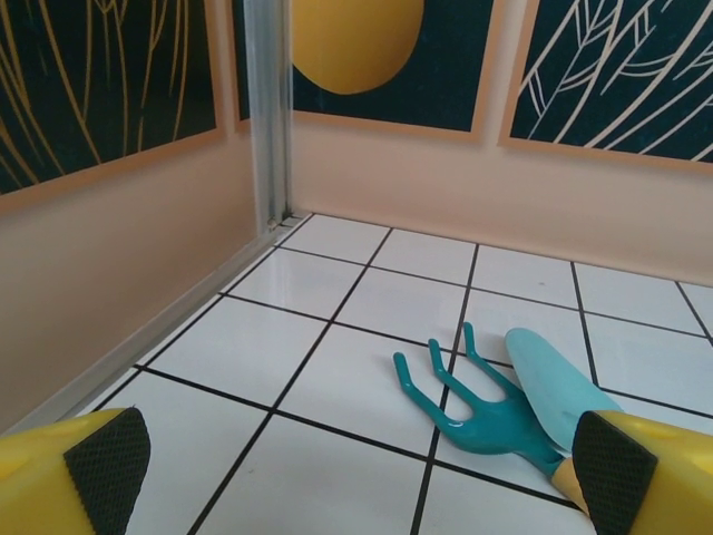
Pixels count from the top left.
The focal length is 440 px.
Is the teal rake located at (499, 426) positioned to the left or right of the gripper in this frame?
Right.
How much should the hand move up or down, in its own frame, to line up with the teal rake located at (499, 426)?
Down by 0.127 meters.
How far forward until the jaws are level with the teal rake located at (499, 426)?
Approx. 0.124 meters.
